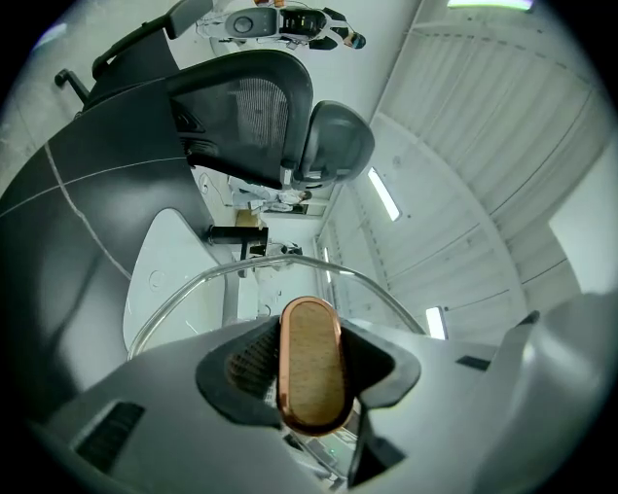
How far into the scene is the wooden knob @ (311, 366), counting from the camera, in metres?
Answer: 0.079 m.
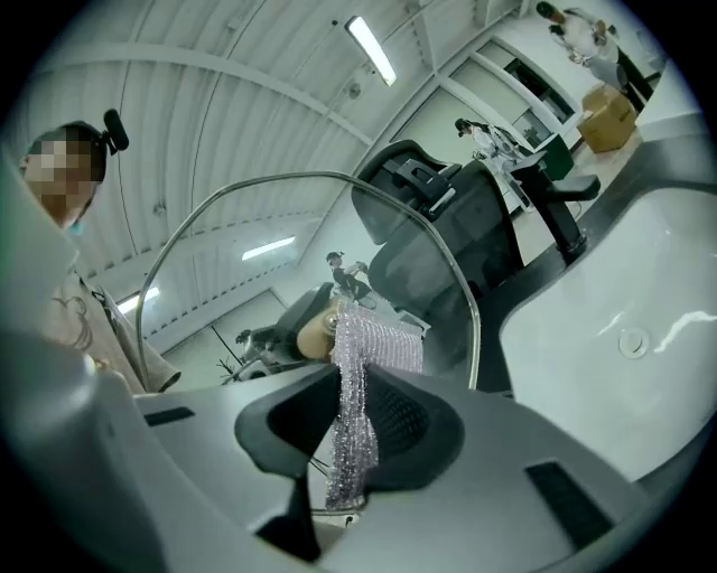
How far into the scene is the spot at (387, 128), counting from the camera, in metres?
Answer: 2.569 m.
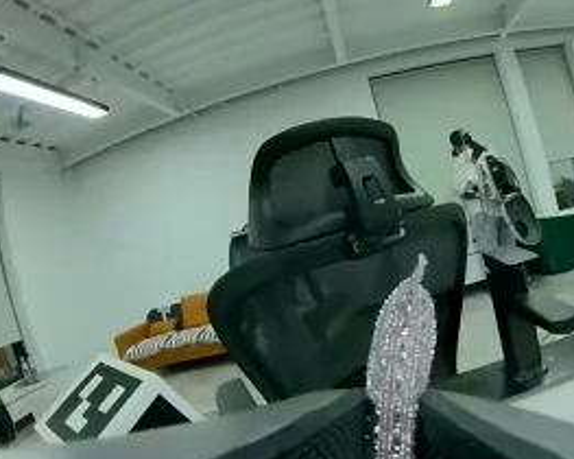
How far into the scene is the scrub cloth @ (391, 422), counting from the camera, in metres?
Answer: 0.095 m.
